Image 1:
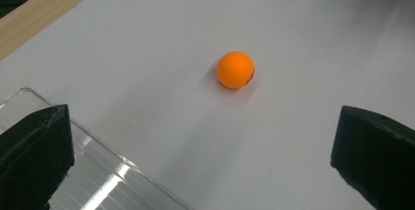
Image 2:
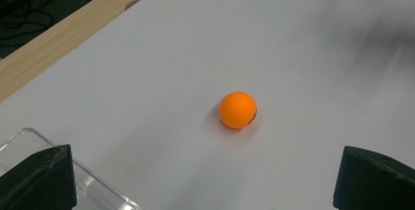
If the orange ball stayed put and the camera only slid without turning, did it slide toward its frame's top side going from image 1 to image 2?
yes
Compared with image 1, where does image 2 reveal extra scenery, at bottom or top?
top
